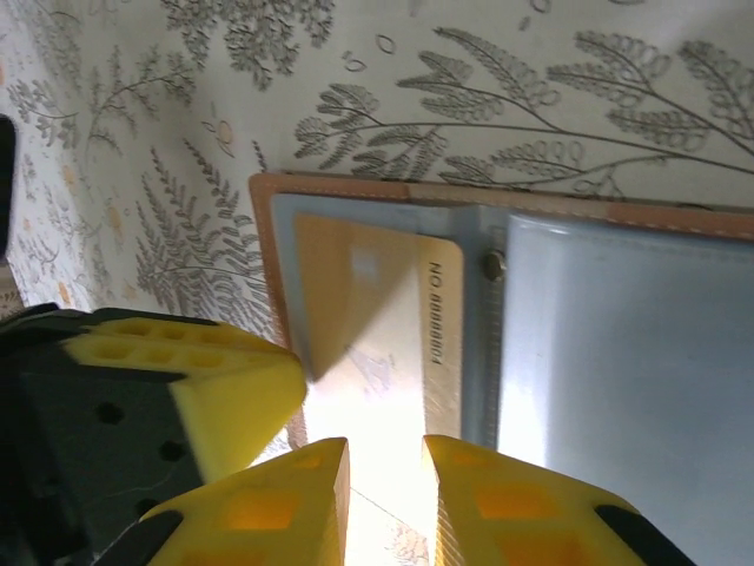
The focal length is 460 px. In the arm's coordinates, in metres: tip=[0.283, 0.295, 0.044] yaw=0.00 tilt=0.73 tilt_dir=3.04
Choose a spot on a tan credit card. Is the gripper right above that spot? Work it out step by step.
Tan credit card: at (383, 289)
Going straight down, the gripper lands at: (451, 404)
Offset right in the image: about -0.020 m
Offset up in the image: about 0.025 m
Image right, in the arm's axes = (cos(yaw), sin(yaw)) = (cos(0.00), sin(0.00)) = (1.000, 0.000)
Image up, in the arm's axes = (-sin(yaw), cos(yaw)) = (0.000, 1.000)
Move = offset right * image right + offset up * image up = -0.020 * (1.000, 0.000) + 0.025 * (0.000, 1.000) = (-0.020, 0.025) m
Goal = tip + move = (0.283, 0.295) + (-0.020, 0.025) = (0.263, 0.320) m
Length of the move = sqrt((-0.020)^2 + 0.025^2) = 0.032 m
Lined up (within 0.02 m)? 0.032 >= 0.02, so no
